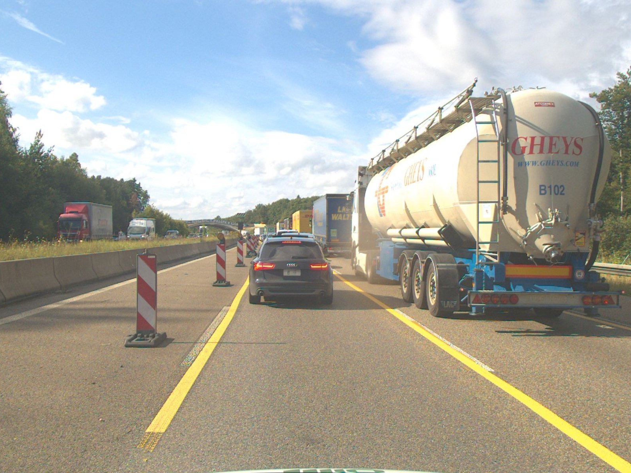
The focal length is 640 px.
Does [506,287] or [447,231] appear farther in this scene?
[447,231]

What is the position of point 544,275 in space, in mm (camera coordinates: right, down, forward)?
(3606, 582, 10120)

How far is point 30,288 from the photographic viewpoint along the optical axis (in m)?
15.0

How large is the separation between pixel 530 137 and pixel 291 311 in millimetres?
5639

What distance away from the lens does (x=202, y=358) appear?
779 centimetres

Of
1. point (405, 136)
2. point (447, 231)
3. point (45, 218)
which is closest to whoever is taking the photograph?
point (447, 231)

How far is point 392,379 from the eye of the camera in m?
6.79

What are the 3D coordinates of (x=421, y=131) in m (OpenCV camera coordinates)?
(2.29, -2.14, 13.73)

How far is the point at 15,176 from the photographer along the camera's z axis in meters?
64.3

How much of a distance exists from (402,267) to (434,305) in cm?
332

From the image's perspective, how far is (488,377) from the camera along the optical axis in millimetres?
6921

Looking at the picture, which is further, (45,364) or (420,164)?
(420,164)

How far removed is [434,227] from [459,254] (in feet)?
3.57

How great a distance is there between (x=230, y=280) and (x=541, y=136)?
13.0 meters

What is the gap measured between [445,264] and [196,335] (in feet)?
15.9

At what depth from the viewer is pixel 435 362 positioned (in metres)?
7.80

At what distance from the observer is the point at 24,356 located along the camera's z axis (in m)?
7.73

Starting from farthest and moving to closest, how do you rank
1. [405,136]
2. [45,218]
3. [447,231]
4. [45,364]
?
1. [45,218]
2. [405,136]
3. [447,231]
4. [45,364]

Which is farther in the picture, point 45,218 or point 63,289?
point 45,218

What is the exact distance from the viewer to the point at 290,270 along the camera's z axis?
1323 centimetres

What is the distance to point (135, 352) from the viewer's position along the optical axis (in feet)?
28.3

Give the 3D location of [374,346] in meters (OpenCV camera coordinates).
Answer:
(0.80, 1.42, 8.69)

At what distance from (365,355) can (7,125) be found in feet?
205
